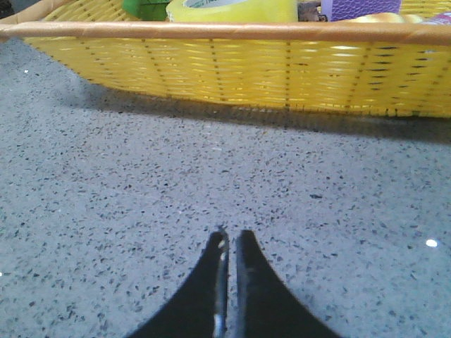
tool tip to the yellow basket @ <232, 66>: 14 centimetres
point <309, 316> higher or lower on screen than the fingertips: lower
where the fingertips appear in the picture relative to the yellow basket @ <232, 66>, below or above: below
